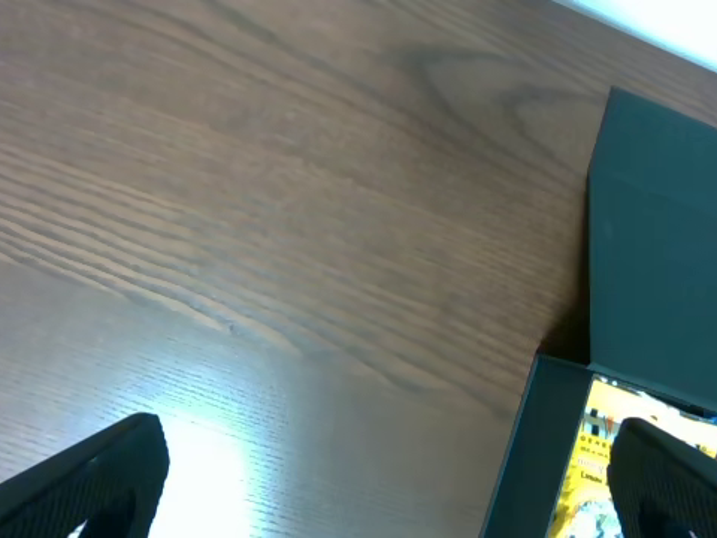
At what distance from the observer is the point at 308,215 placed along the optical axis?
38.4 centimetres

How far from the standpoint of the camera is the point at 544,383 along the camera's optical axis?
1.249 ft

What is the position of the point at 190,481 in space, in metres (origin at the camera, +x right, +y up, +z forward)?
(-0.126, -0.160, 0.369)

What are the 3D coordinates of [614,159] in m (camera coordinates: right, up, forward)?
(0.222, 0.095, 0.407)

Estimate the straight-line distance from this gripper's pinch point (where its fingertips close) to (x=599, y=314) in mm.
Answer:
295

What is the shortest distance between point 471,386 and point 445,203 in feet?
0.491

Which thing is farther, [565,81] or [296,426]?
[565,81]

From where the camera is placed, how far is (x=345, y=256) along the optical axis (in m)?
0.385

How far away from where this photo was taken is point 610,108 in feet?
1.340

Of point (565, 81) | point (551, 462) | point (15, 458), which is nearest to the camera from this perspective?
point (551, 462)

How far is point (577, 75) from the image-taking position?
1.339 ft

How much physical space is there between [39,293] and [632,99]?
50.5cm

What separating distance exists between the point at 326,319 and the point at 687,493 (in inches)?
12.69

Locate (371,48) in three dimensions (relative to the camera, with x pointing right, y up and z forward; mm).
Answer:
(11, 179, 394)

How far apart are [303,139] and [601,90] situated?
261 mm

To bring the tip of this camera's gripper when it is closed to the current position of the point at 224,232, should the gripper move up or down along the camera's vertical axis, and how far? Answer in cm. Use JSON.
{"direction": "up", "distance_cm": 6.2}

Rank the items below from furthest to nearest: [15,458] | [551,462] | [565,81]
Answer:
[565,81] > [15,458] > [551,462]

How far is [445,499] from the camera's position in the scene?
1.260 feet

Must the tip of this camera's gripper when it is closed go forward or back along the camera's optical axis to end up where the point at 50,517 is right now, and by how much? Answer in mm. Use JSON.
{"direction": "back", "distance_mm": 27}

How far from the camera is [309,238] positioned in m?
0.384

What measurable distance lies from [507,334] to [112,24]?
0.392m

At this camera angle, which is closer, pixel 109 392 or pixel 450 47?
pixel 109 392

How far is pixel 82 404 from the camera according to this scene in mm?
365

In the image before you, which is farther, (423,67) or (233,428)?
(423,67)

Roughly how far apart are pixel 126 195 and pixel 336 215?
0.159m

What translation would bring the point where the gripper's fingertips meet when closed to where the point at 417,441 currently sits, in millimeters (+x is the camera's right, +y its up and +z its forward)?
(43, -104, 289)

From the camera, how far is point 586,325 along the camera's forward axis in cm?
39.9
